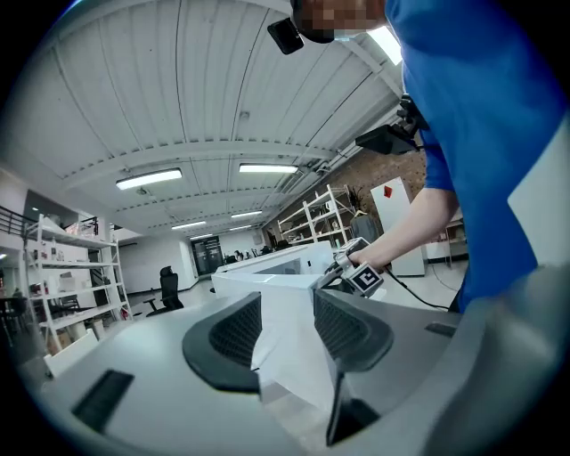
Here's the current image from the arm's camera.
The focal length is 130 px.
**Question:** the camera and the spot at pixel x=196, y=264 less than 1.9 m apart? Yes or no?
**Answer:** No.

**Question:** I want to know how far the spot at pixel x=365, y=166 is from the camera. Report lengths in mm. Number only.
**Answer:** 2465

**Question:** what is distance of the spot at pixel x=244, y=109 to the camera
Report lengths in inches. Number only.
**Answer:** 55.5

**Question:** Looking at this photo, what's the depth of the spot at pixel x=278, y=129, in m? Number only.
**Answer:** 1.957

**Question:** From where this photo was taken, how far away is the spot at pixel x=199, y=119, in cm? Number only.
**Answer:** 131.9

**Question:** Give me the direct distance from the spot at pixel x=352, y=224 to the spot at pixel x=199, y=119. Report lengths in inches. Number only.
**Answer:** 118.5

